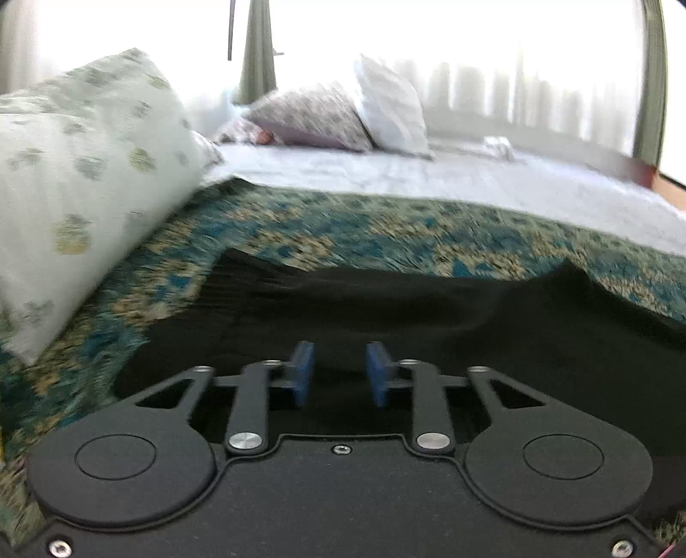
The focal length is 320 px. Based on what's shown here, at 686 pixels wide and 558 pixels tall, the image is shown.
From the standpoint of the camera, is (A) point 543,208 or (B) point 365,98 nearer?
(A) point 543,208

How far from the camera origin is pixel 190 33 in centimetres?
108.9

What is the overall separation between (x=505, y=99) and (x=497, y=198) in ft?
3.573

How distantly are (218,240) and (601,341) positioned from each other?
430 mm

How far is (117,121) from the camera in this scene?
0.325 metres

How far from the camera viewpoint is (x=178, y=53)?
40.51 inches

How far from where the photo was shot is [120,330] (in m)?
0.226

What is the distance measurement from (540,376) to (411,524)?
19.7 cm

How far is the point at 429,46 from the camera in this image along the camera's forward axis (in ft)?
4.077

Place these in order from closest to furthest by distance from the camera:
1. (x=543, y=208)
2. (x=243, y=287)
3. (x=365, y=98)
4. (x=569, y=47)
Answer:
(x=243, y=287), (x=543, y=208), (x=365, y=98), (x=569, y=47)

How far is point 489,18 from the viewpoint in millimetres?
1077

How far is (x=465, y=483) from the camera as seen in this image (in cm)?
4.6

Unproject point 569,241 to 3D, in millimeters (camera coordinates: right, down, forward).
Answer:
(362, -46, 416)

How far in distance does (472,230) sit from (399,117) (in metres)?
0.605

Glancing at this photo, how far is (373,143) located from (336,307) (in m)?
0.857

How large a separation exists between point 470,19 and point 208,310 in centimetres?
168.9

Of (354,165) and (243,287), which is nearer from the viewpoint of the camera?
(243,287)

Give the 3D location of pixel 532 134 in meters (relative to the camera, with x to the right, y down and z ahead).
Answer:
(0.959, -0.682, 1.305)

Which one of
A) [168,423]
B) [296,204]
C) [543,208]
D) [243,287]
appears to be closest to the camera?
[168,423]

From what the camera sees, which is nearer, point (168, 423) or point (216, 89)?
point (168, 423)

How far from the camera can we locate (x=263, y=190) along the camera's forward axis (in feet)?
1.834

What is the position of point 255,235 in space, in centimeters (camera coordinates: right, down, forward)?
(-10.5, -4.2, 38.4)

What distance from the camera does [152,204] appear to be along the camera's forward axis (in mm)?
360
